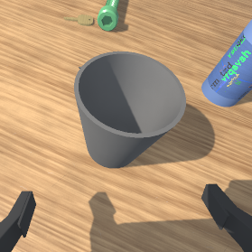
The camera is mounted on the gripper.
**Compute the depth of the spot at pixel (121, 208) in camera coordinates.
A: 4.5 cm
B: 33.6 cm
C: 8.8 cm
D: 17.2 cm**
D

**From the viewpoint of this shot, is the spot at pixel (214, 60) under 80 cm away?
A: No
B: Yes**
B

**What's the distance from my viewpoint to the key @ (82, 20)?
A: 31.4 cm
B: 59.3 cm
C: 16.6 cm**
A

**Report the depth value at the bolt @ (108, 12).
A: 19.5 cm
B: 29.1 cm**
B

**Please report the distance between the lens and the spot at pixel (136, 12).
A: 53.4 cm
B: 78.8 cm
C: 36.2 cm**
C

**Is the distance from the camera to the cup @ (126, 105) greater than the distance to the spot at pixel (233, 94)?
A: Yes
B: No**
B

